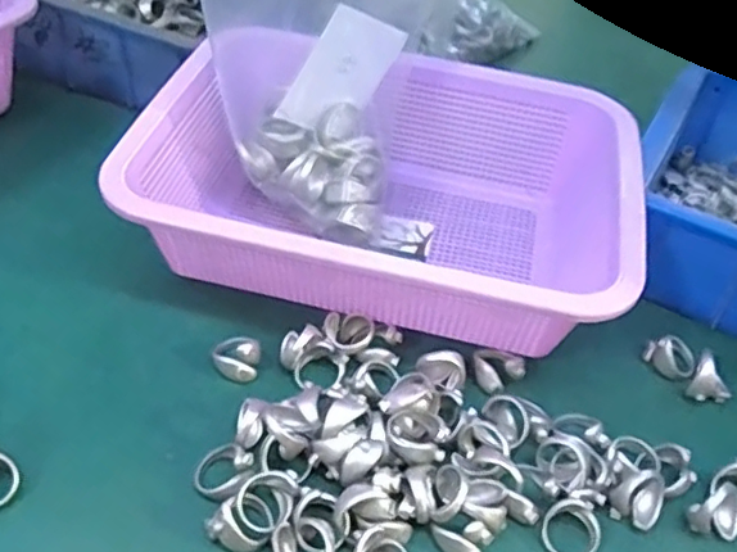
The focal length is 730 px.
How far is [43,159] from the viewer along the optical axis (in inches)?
19.10

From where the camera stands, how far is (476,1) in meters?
0.610

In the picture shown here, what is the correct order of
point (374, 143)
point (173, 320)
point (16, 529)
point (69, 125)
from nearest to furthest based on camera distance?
point (16, 529)
point (173, 320)
point (374, 143)
point (69, 125)

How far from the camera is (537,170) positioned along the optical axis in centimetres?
47.4

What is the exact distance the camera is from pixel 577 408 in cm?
37.6

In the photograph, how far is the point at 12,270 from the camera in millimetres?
412

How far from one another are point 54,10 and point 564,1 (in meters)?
0.458

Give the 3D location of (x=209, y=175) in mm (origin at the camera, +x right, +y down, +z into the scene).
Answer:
(-96, -61, 444)

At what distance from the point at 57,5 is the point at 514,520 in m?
0.422

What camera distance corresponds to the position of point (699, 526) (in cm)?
33.1

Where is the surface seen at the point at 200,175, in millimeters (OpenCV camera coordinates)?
(-99, -60, 435)

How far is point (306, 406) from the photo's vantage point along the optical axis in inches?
13.21

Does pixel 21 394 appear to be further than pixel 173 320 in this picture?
No

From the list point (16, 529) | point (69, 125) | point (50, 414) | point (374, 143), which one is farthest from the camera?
point (69, 125)

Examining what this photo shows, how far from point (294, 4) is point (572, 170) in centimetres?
20.0

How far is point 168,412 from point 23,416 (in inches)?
2.73

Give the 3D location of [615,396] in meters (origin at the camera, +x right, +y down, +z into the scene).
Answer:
(0.129, 0.063, 0.385)

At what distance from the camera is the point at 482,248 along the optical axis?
1.479 ft

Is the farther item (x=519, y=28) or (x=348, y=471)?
(x=519, y=28)

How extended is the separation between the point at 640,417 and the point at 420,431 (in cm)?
12.1

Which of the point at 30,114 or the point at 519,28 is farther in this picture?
the point at 519,28

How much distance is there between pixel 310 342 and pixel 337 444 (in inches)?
2.42

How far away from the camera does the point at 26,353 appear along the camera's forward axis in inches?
14.66
